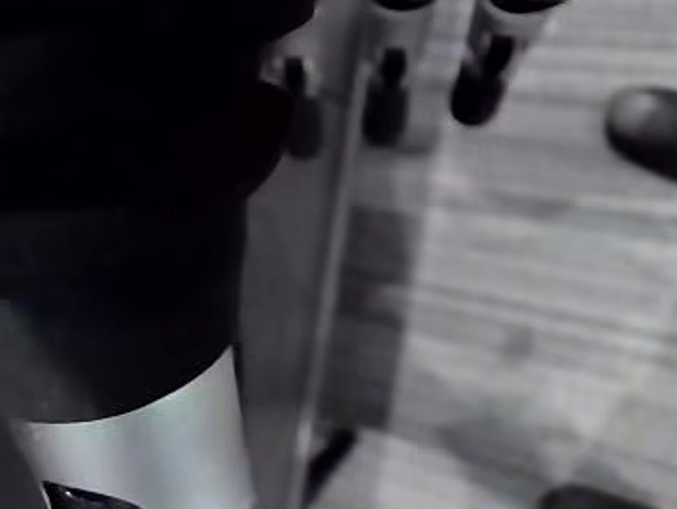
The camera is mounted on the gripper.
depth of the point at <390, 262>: 593 millimetres.
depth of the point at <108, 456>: 75 millimetres.
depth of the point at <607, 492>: 549 millimetres.
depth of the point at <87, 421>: 72 millimetres.
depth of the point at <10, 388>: 69 millimetres.
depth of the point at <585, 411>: 545 millimetres.
